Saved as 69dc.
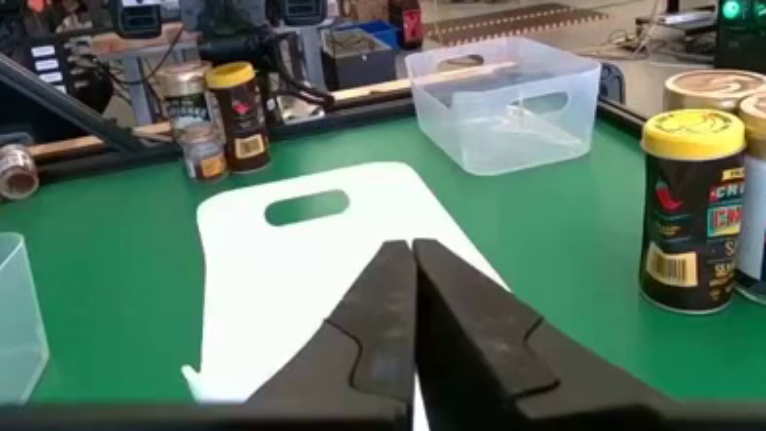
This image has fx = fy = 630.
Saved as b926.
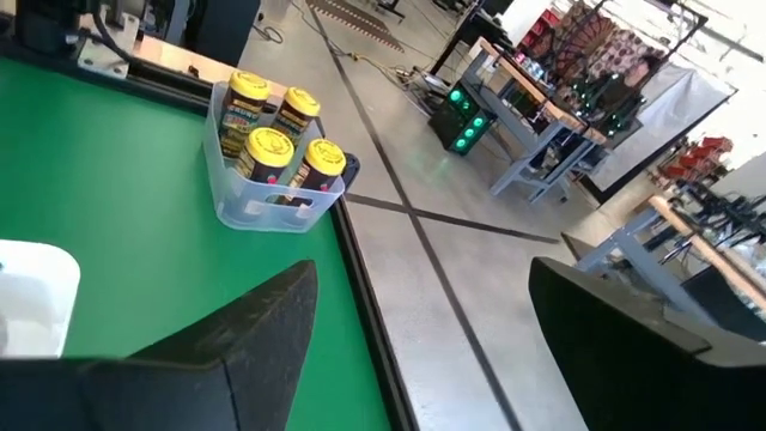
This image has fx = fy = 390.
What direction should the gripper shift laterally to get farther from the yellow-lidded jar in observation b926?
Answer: Right.
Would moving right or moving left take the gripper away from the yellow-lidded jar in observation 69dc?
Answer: Left.
